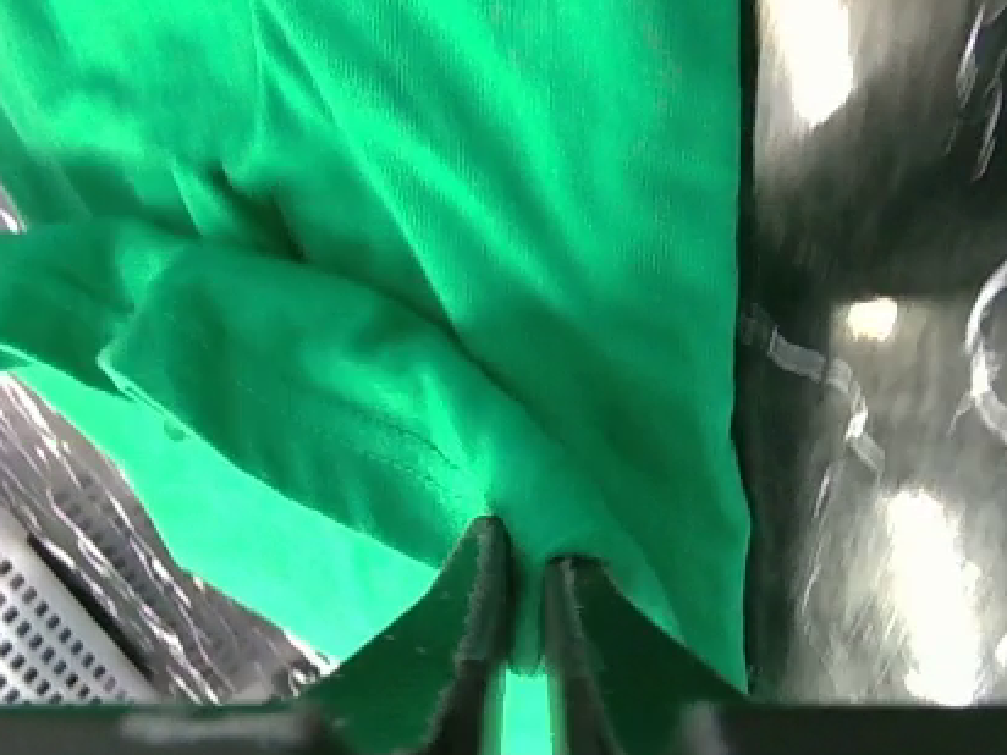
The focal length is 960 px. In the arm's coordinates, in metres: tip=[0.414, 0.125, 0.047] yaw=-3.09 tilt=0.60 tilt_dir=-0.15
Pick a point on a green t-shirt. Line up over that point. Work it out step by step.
Green t-shirt: at (428, 108)
Going straight down, the gripper lands at: (589, 459)
Gap right in the picture ≈ -0.032 m
Gap up in the picture ≈ 0.052 m
Picture right, in the arm's axes = (cos(yaw), sin(yaw)) = (cos(-3.09), sin(-3.09)) = (-0.999, -0.052)
Picture up, in the arm's axes = (-sin(yaw), cos(yaw)) = (0.052, -0.999)
Move = gap right × picture right + gap up × picture up = -0.032 × (-0.999, -0.052) + 0.052 × (0.052, -0.999) = (0.035, -0.050) m
Target = tip + move = (0.414, 0.125) + (0.035, -0.050) = (0.449, 0.075) m
Length of the move = √(0.035² + (-0.050)²) = 0.061 m
Already lined up (within 0.02 m)? 0.061 ≥ 0.02, so no
